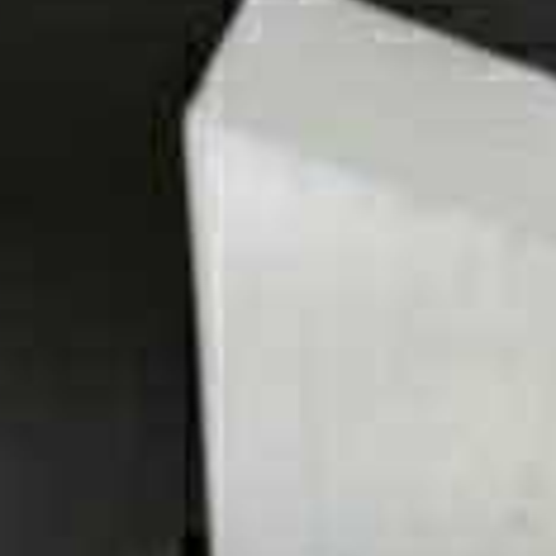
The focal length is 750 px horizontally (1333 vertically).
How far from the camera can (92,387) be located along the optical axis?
10.1cm

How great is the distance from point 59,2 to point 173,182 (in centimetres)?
1.7

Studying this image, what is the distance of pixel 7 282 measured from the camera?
96 mm

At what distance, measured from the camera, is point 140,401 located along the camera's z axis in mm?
101

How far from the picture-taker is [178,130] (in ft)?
0.304

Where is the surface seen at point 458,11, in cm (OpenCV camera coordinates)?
(2.2, -1.9, 9.0)

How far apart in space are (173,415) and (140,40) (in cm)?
2.9

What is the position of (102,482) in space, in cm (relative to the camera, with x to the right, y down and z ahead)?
(-2.3, 1.5, 10.4)

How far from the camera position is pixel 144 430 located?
0.336 ft

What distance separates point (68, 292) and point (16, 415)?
1.2 centimetres

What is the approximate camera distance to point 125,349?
0.326 feet

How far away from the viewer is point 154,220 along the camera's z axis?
0.095 m

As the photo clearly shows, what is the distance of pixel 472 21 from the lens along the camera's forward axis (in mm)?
91

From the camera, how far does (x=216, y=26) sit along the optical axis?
0.294 ft

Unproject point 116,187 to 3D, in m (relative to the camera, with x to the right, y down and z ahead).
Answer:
(-0.019, -0.006, 0.094)

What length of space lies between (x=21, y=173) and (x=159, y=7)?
0.020 metres
